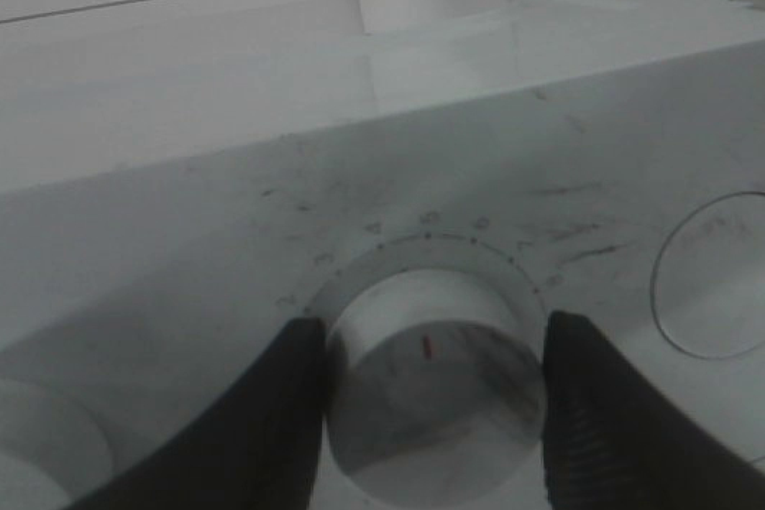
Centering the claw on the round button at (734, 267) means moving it 2.4 in right and 0.3 in up.
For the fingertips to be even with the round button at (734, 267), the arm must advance 1.0 in.
